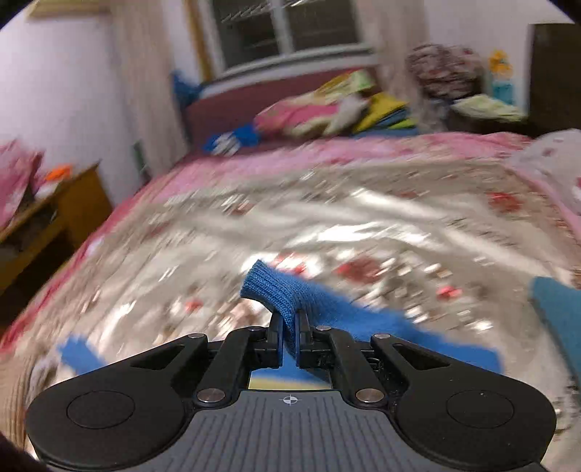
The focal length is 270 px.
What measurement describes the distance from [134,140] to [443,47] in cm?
250.0

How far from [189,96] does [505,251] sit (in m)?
2.354

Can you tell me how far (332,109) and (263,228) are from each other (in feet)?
3.778

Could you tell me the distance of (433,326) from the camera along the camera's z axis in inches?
12.16

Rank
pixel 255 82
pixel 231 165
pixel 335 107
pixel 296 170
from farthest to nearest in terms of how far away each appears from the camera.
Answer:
1. pixel 255 82
2. pixel 335 107
3. pixel 231 165
4. pixel 296 170

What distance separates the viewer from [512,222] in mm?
433

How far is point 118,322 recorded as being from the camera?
1.320 ft

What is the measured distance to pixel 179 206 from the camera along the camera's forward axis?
79.7cm

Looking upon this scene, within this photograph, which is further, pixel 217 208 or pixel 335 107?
pixel 335 107

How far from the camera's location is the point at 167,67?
5.582 feet

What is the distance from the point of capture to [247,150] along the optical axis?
154.9 cm

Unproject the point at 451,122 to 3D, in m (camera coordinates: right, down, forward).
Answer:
(0.976, -0.781, 1.315)

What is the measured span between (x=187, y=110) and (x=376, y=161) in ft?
6.089

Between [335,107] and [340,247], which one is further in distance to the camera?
[335,107]

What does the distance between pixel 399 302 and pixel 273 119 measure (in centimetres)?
150.4

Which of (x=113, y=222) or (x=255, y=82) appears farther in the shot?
(x=255, y=82)

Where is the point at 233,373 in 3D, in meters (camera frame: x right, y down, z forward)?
(-0.016, 0.033, 0.066)

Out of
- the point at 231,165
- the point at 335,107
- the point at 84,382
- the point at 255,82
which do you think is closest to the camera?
the point at 84,382

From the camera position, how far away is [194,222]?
653mm

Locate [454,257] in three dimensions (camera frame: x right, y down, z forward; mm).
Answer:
(272, 12, 395)

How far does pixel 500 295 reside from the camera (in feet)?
1.015

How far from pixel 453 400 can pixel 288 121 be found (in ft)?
5.362

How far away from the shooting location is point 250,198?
70.8cm
